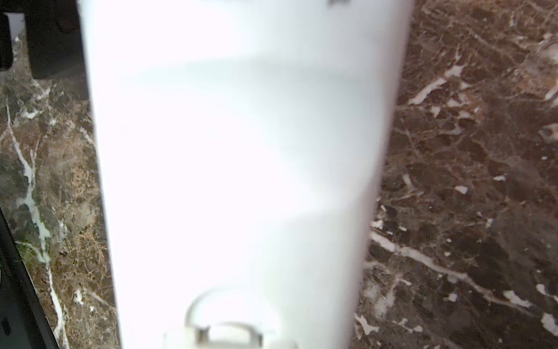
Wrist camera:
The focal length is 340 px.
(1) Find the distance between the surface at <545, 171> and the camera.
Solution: 215 mm
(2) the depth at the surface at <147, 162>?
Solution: 43 mm
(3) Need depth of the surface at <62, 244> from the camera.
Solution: 264 mm
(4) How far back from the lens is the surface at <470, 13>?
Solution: 264 mm
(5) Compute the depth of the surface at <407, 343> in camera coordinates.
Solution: 193 mm
